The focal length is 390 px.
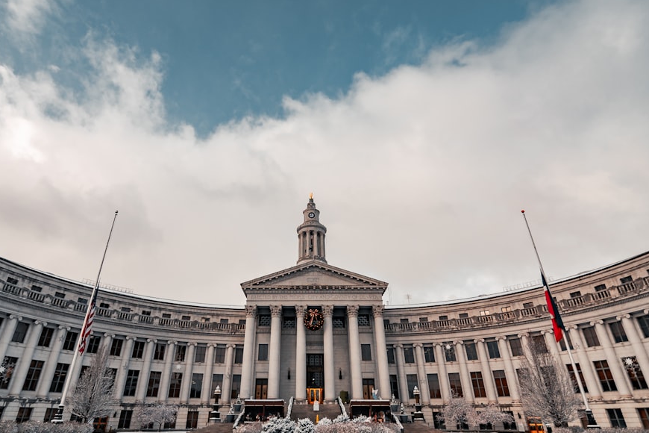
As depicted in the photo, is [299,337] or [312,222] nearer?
[299,337]

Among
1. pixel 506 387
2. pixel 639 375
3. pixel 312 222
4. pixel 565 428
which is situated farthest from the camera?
pixel 312 222

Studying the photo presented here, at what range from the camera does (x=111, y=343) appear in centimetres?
5072

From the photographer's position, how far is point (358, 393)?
165ft

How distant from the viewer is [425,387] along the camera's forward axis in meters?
55.6

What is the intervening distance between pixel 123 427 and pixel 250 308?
822 inches

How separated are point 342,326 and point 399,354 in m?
9.02

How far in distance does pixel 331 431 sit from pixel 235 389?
3125 centimetres

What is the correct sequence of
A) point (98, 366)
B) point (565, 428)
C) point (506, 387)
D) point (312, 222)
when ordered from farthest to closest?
point (312, 222) > point (506, 387) > point (98, 366) > point (565, 428)

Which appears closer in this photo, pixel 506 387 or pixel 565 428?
pixel 565 428

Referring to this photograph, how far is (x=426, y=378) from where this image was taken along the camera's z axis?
184ft

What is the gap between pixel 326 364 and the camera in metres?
51.9

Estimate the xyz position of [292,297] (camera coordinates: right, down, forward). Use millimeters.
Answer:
(-4579, 11527, 55910)

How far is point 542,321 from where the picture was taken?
51.0 meters

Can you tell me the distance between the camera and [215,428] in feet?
122

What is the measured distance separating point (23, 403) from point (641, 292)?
66.0 meters

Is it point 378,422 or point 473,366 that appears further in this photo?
point 473,366

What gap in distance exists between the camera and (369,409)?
43.8 metres

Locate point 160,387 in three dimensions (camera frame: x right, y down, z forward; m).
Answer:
(-22.24, 23.14, 52.82)

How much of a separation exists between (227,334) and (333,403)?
63.2 feet

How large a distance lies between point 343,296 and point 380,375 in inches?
441

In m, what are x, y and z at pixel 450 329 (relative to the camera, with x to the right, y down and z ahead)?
(17.79, 16.05, 56.88)

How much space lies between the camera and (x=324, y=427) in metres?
30.2
